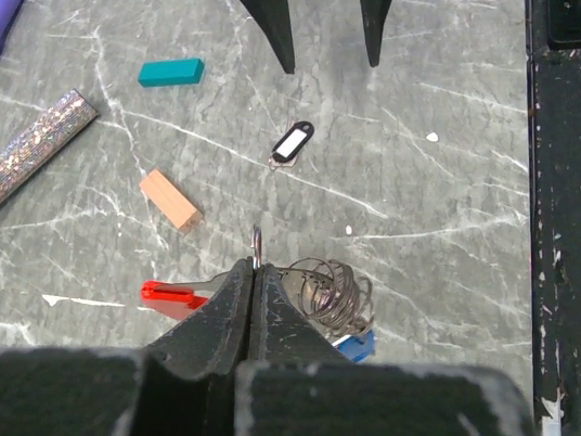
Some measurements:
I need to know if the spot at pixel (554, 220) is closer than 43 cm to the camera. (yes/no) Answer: Yes
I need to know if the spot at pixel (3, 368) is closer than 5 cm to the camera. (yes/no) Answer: Yes
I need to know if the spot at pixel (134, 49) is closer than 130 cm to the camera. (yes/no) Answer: Yes
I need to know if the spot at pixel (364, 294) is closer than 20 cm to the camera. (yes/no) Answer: No
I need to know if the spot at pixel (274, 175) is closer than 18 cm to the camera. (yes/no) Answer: No
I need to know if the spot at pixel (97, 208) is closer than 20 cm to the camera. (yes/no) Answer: No
